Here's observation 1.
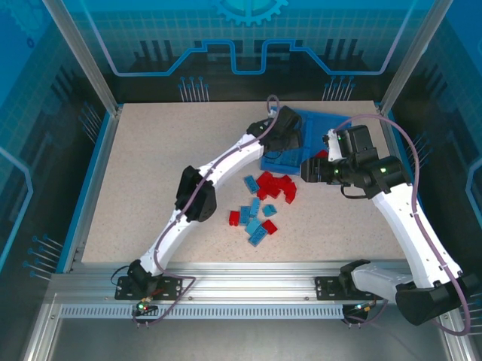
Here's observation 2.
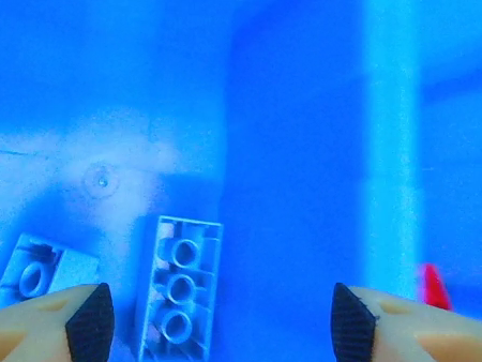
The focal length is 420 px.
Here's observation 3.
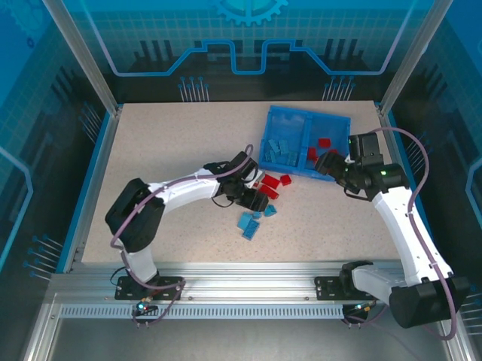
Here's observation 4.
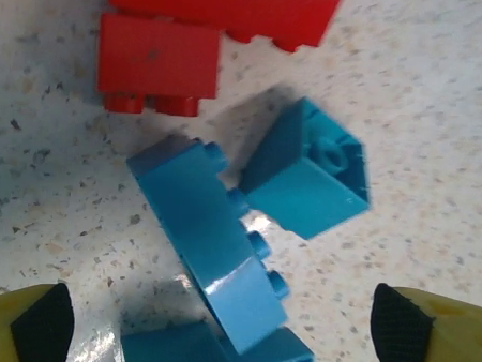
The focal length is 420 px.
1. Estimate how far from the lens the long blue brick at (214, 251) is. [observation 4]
approx. 11.8 centimeters
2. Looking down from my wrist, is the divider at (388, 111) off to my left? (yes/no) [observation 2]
no
